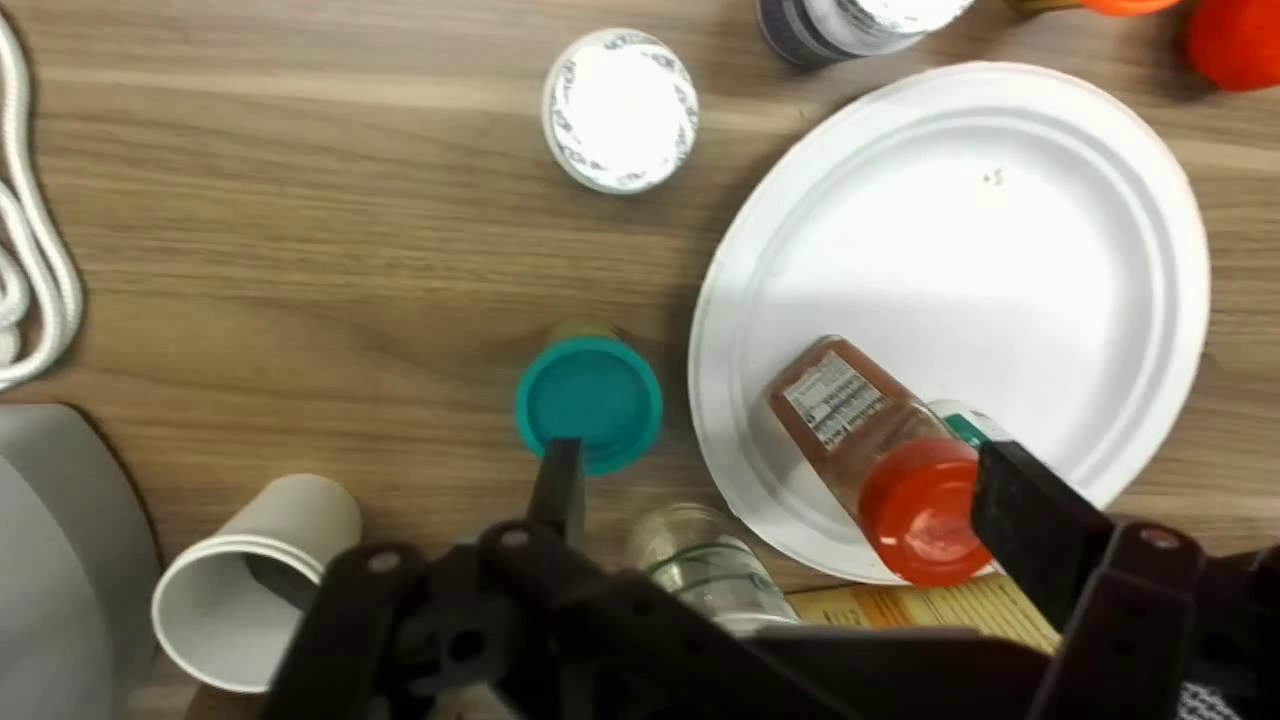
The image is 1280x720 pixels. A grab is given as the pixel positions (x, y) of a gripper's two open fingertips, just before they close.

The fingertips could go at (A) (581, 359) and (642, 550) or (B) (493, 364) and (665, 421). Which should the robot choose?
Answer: B

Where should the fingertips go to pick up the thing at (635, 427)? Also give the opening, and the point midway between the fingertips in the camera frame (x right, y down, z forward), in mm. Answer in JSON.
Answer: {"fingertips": [[493, 380], [680, 366]], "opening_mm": 71, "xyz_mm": [-21, 3, 279]}

